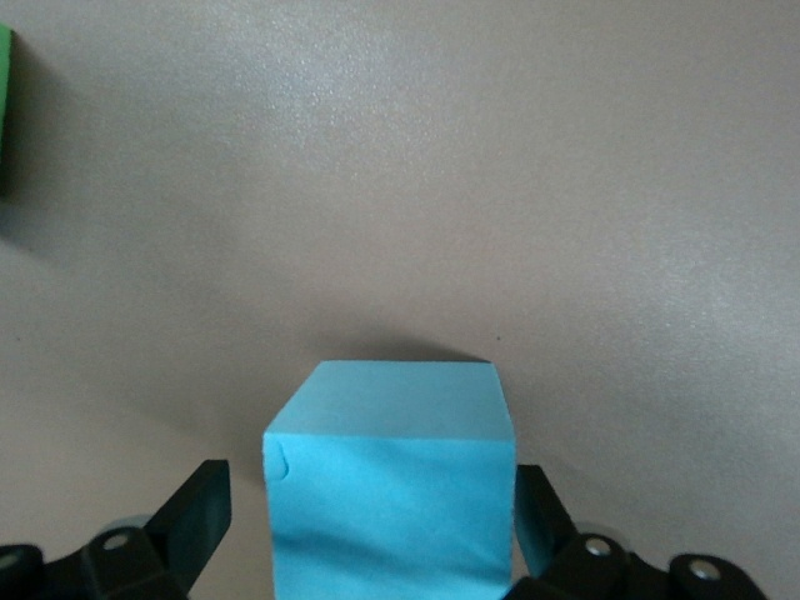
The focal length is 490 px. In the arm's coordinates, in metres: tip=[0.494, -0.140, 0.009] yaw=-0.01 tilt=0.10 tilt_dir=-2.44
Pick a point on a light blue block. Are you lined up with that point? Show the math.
Light blue block: pixel (390, 459)
Going straight down, the gripper lands at: (373, 488)
Error right in the picture ≈ 0.012 m
Error up in the picture ≈ 0.032 m
Picture right, in the arm's axes = (cos(yaw), sin(yaw)) = (cos(-0.01), sin(-0.01)) = (1.000, -0.010)
Picture up, in the arm's axes = (-sin(yaw), cos(yaw)) = (0.010, 1.000)
Move = error right × picture right + error up × picture up = 0.012 × (1.000, -0.010) + 0.032 × (0.010, 1.000) = (0.012, 0.032) m
Target = tip + move = (0.494, -0.140) + (0.012, 0.032) = (0.506, -0.108) m
Distance to move = √(0.012² + 0.032²) = 0.034 m
Lined up (within 0.02 m)? 0.034 ≥ 0.02, so no
